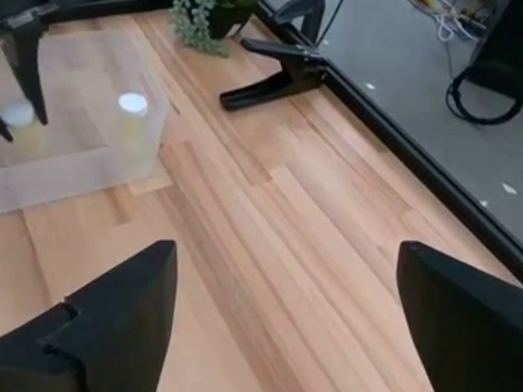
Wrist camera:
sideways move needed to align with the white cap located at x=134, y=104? 114 millimeters to the left
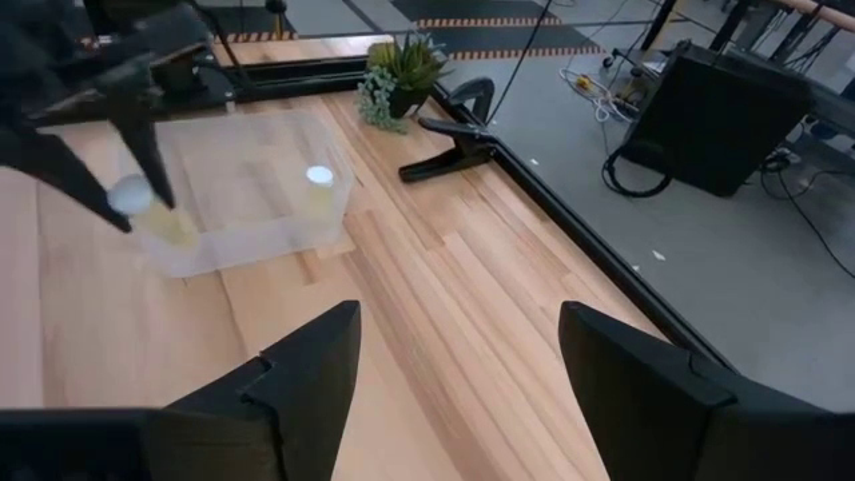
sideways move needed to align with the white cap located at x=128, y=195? 196 millimeters to the left
